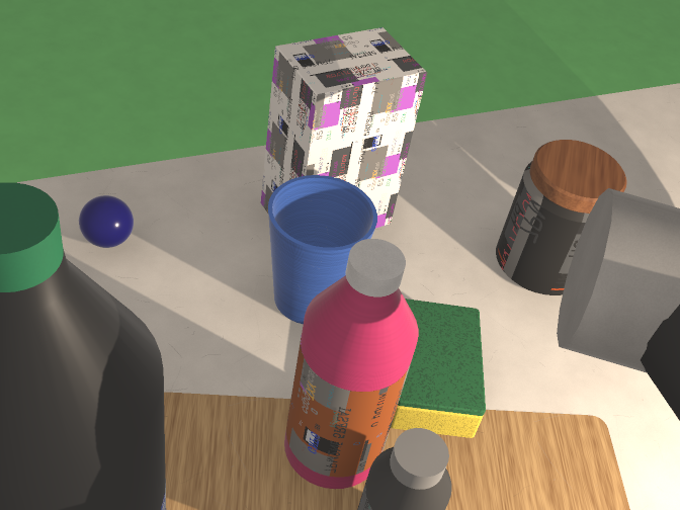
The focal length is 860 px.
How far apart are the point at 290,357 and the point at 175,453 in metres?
0.110

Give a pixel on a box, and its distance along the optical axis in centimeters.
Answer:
(343, 114), 61.1 centimeters

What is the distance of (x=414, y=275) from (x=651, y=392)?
0.668 feet

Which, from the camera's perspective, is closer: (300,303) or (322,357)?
(322,357)

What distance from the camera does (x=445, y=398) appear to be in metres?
0.570

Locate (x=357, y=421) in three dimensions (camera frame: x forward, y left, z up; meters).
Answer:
(0.497, -0.010, -0.096)

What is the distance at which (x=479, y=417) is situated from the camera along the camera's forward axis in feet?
1.877

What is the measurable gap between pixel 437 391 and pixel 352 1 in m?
2.031

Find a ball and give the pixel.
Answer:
(105, 222)

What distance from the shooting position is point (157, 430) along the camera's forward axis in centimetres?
31.7

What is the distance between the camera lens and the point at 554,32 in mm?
2477

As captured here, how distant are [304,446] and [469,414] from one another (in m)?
0.115

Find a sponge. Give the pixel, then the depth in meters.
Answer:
(443, 372), 0.585 meters

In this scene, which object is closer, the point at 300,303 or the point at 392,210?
the point at 300,303

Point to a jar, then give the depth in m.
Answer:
(554, 213), 0.635 m

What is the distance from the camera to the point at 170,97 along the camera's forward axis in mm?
2007

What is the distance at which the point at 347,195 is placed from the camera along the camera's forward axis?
625mm

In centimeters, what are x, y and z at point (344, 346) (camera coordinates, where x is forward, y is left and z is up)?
(46.0, -0.2, -4.9)

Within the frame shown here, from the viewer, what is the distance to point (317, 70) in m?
0.605

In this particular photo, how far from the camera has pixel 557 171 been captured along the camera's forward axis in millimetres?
639

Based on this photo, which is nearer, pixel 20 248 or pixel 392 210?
pixel 20 248
